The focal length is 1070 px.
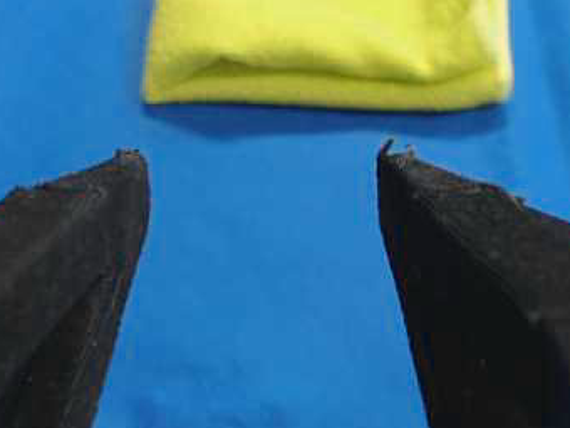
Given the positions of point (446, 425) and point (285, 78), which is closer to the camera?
point (446, 425)

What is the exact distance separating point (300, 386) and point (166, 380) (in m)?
0.04

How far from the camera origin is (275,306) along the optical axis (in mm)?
357

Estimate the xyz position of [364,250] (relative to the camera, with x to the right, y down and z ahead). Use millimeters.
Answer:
(27, 13, 370)

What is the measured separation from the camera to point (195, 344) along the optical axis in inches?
13.70

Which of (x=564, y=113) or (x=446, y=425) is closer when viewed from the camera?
(x=446, y=425)

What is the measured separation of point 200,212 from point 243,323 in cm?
4.8

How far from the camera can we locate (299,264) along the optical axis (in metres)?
0.37

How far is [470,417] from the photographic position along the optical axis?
11.2 cm

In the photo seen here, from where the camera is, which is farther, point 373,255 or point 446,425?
point 373,255

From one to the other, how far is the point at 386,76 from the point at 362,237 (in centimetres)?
6.8

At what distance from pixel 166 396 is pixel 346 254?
7.9cm

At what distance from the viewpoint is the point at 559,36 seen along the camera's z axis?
434mm

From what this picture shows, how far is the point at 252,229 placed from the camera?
1.231 feet

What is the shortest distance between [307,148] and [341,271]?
56 mm

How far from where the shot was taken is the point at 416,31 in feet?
1.35

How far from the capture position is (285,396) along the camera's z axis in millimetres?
338

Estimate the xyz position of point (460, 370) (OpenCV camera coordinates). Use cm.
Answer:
(1.8, 1.6, 11.2)

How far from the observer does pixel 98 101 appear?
1.347 feet

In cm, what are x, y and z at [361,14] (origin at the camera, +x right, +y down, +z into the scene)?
(3.0, -7.8, 41.7)

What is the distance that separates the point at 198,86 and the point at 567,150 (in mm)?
140
